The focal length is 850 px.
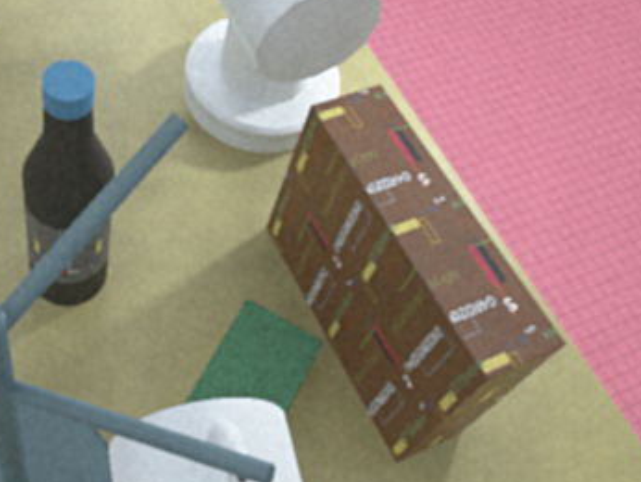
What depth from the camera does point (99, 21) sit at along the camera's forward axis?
30.57 inches

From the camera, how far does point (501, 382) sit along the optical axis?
536mm

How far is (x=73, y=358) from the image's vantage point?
2.014ft

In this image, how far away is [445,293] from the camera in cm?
52.1

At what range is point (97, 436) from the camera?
1.899 feet

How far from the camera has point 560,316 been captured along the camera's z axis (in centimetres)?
156.1

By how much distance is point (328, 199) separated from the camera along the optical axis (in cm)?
59.3

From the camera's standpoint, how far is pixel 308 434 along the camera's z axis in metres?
0.63
